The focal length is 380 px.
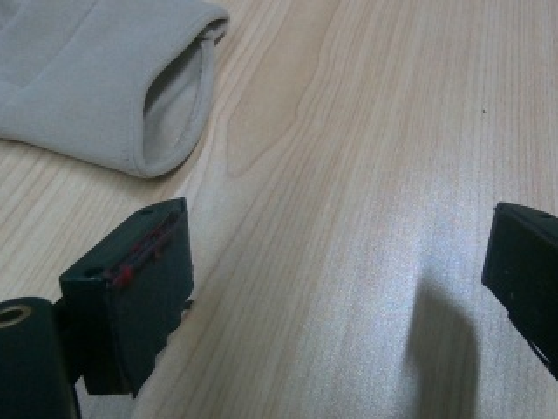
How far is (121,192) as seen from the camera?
0.412 feet

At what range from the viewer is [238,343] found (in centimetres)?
10.2

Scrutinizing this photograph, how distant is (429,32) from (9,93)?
17.2cm

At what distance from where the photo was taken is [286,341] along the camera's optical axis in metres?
0.102

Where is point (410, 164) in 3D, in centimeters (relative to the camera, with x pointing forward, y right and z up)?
(13.1, 4.7, 1.6)

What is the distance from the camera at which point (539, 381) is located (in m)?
0.096

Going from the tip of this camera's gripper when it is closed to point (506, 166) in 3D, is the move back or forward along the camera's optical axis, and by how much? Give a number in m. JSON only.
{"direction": "forward", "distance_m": 0.019}

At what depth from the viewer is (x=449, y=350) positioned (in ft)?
0.330

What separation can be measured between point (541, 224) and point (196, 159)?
0.103m

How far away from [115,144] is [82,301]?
0.075m

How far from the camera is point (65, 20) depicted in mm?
168

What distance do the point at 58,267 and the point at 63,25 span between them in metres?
0.112

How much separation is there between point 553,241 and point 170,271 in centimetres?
7.7

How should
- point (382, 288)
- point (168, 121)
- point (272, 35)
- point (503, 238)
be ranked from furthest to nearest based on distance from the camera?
point (272, 35), point (168, 121), point (382, 288), point (503, 238)

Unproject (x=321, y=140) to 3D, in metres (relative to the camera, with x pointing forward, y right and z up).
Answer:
(0.137, 0.016, 0.025)

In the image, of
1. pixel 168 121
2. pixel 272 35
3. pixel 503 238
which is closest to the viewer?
pixel 503 238

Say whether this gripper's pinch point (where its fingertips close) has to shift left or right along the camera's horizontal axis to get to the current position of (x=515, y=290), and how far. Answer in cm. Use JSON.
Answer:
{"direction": "right", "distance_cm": 3.5}

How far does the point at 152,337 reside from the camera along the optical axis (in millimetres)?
76

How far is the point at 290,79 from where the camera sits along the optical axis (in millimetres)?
152

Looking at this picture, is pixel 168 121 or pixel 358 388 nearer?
pixel 358 388

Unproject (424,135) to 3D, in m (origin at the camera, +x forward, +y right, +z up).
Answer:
(0.138, 0.055, 0.028)

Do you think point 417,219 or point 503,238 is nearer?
point 503,238

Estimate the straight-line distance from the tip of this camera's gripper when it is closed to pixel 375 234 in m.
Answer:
0.015

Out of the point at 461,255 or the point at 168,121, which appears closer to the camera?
the point at 461,255

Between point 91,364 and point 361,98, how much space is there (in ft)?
0.410

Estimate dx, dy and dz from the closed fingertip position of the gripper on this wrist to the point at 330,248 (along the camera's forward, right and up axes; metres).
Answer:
(0.003, -0.001, -0.004)

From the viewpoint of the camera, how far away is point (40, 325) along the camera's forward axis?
0.059 meters
